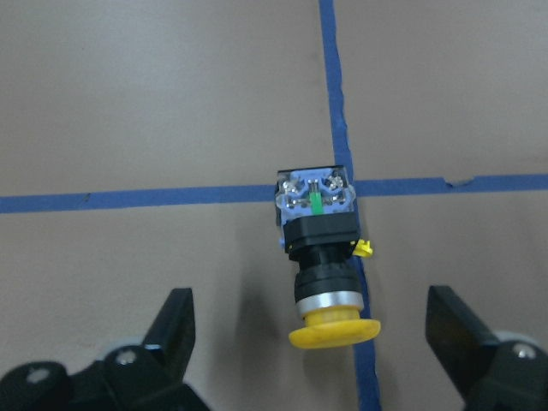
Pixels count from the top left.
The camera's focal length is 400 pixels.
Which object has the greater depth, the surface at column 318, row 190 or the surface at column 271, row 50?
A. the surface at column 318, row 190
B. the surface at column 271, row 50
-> B. the surface at column 271, row 50
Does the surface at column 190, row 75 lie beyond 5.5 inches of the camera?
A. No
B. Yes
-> B. Yes
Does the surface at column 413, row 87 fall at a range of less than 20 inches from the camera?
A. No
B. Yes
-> B. Yes
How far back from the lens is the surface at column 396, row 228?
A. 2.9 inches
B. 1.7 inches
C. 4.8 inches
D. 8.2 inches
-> D. 8.2 inches
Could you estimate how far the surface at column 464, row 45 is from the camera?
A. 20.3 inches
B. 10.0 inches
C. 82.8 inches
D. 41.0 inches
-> B. 10.0 inches
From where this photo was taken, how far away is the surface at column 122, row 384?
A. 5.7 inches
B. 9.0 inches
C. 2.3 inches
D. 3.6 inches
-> D. 3.6 inches
